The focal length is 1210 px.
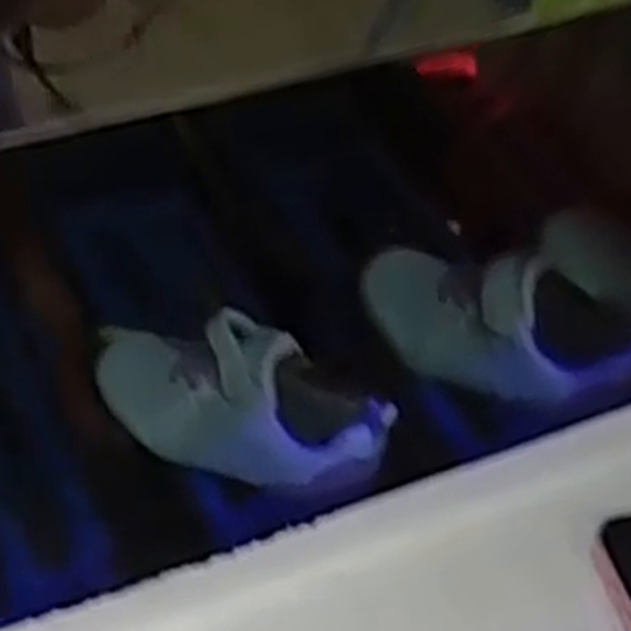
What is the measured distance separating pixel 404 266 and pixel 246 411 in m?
0.150

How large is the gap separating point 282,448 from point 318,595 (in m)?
0.102

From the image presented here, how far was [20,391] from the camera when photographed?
667 mm

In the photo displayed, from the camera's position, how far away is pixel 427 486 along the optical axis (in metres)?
0.549

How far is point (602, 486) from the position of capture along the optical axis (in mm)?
544

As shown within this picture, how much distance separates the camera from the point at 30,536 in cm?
58.0

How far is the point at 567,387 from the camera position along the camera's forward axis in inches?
25.18

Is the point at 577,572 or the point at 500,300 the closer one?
the point at 577,572

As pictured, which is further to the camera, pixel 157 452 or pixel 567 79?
pixel 567 79

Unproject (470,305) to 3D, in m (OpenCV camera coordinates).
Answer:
(0.083, -0.005, 0.655)

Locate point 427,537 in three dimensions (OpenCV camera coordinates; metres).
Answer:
(0.048, 0.096, 0.519)

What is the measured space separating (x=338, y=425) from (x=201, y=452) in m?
0.070

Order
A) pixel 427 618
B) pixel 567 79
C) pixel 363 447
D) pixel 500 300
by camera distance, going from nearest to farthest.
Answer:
pixel 427 618
pixel 363 447
pixel 500 300
pixel 567 79

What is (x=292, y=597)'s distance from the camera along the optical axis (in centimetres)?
48.8

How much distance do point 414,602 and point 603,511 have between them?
9.9cm

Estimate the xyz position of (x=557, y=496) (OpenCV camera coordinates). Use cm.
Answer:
(10.8, 8.1, 54.0)

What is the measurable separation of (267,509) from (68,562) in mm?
103

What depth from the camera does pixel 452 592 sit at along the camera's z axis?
49.7cm

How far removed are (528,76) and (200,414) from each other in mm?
369

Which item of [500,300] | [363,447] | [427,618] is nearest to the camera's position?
[427,618]

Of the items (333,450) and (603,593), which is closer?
(603,593)

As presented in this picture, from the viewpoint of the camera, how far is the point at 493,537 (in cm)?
52.2

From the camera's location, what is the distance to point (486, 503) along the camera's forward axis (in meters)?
0.537
